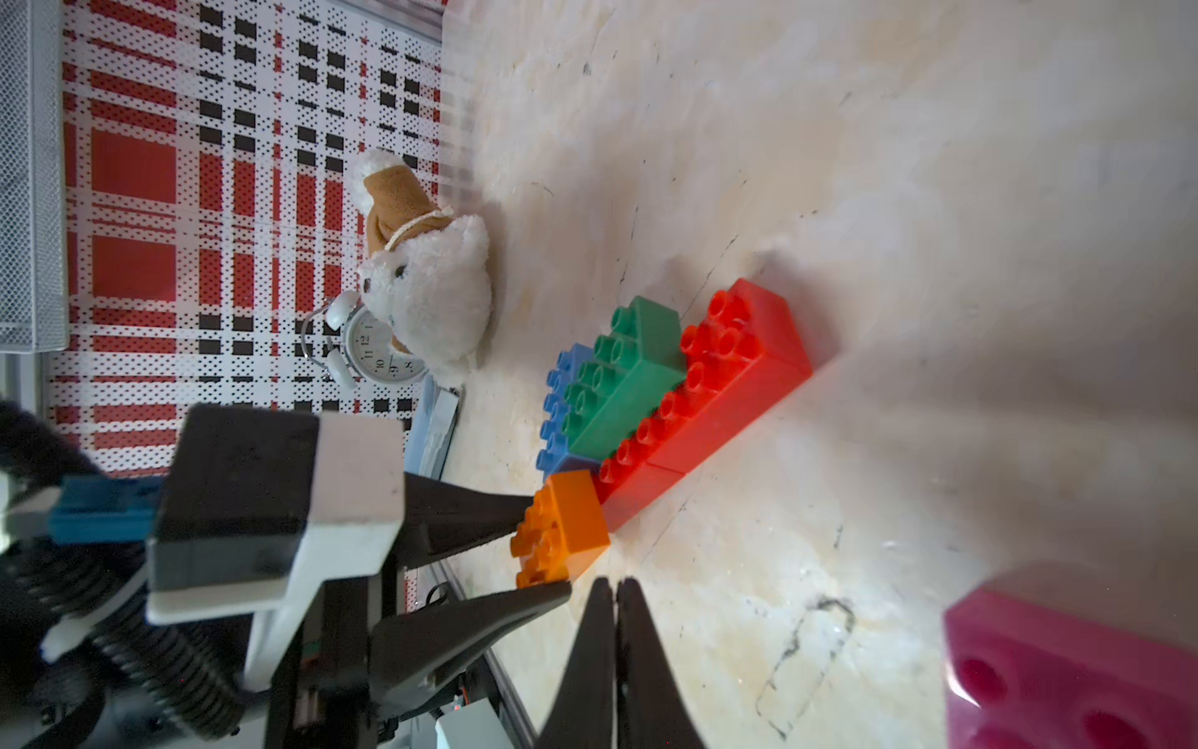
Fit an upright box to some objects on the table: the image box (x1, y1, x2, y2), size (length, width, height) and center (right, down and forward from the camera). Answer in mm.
red toy block: [636, 279, 812, 474]; [66, 31, 30]; [41, 4, 148] mm

